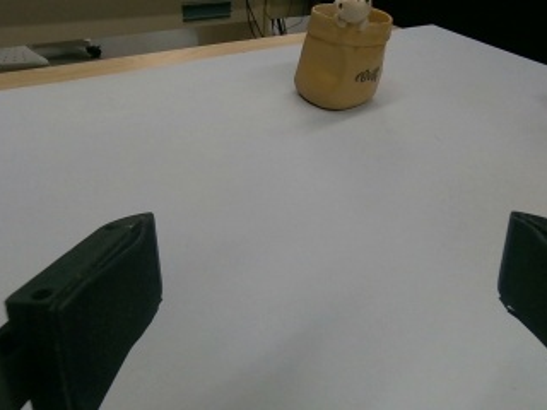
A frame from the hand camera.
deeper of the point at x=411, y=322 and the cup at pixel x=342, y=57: the cup at pixel x=342, y=57
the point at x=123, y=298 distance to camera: 7.6cm
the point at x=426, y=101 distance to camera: 38.6cm
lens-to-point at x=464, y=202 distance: 25.7cm
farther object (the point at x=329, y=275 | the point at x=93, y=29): the point at x=93, y=29
